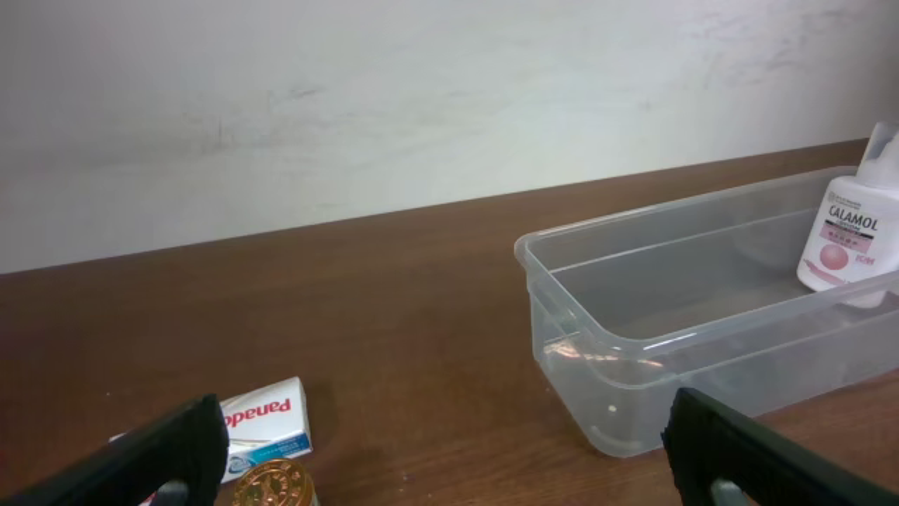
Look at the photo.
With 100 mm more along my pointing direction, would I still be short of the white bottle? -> Yes
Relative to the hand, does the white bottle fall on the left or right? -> Right
